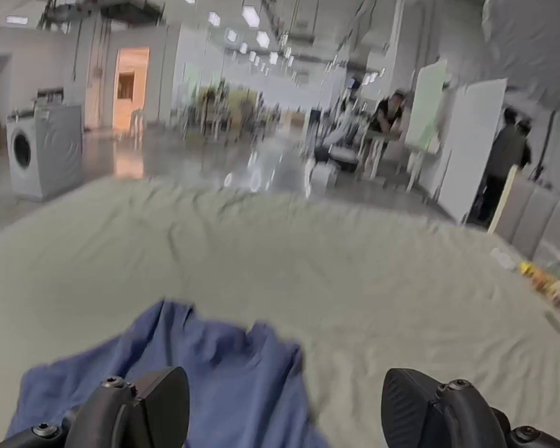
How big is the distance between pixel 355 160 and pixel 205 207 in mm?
3563

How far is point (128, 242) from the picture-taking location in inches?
24.36

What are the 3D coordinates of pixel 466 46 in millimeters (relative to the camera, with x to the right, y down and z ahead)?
(4305, -4350, 4571)

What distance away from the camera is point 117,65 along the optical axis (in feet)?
18.43

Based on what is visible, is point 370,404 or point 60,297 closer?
point 370,404

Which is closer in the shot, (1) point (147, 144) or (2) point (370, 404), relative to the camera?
(2) point (370, 404)

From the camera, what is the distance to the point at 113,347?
33.7 cm

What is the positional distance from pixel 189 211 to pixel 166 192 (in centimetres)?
21.3

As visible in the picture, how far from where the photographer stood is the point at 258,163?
4093 mm

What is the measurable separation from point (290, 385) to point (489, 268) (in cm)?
86.5

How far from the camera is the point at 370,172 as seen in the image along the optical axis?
4.22m

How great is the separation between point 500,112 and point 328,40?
614.6 centimetres

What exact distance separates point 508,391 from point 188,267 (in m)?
0.70

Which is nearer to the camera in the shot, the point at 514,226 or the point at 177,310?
the point at 177,310

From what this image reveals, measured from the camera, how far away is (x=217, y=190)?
3.515 feet

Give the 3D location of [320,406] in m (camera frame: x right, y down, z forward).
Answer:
(0.054, 0.243, 0.307)

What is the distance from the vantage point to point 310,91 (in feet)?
22.55

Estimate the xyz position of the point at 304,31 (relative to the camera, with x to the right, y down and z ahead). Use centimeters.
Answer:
(65.1, -547.1, 651.0)

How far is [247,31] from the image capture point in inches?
247.36

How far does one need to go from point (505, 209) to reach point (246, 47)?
24.516 ft

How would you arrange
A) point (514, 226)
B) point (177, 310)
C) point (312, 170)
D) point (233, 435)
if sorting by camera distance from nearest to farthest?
point (233, 435)
point (177, 310)
point (514, 226)
point (312, 170)

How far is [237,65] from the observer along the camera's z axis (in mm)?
6576

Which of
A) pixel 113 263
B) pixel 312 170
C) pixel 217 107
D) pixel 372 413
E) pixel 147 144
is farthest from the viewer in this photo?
pixel 217 107
